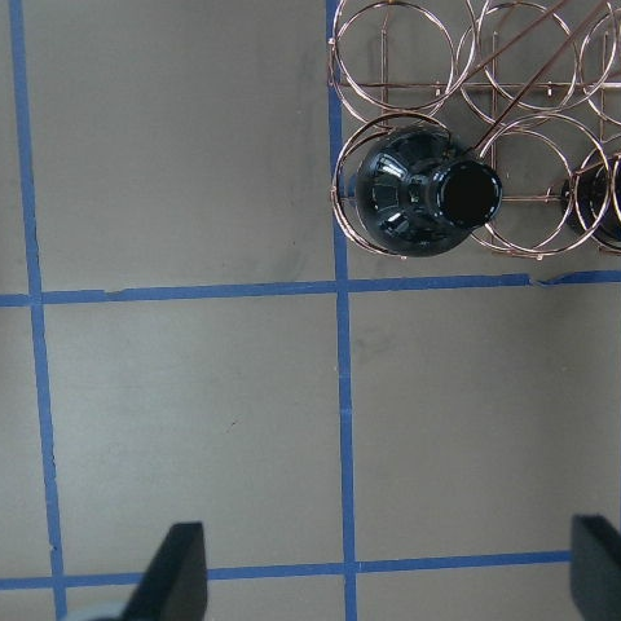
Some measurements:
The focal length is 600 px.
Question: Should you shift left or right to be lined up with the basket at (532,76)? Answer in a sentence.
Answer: With respect to the fingers, the basket at (532,76) is located on the right.

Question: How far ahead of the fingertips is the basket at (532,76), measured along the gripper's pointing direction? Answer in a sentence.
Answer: Along the tool axis, the basket at (532,76) sits beyond the tool tip by 33 centimetres.

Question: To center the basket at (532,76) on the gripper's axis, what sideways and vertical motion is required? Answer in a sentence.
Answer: Aligning the claw with the basket at (532,76) in the gripper's own frame takes 14 centimetres to the right and 21 centimetres up.

